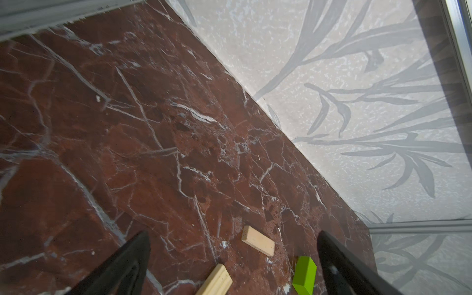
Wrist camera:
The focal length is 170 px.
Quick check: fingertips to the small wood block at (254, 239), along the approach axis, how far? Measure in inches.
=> Estimated 5.6 inches.
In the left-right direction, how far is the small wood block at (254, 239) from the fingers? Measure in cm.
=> From here, 3.9 centimeters right.
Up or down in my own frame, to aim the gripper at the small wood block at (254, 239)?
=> Shift down.
